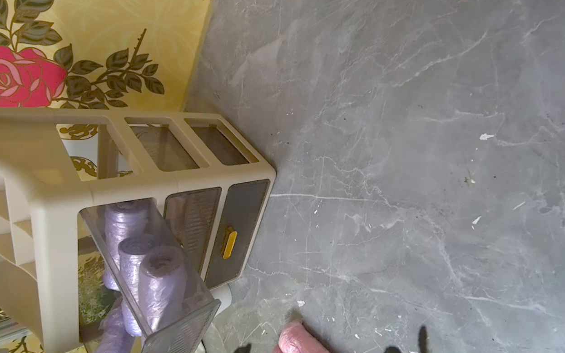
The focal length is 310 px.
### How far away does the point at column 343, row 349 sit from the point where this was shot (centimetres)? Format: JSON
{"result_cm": 37.8}

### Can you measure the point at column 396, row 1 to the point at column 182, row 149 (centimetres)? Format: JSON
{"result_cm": 28.3}

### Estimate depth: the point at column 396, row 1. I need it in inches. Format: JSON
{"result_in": 11.3}

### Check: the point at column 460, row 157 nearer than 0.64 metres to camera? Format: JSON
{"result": true}

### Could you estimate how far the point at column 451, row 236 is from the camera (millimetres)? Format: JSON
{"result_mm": 269}

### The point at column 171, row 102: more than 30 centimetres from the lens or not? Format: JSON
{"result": true}

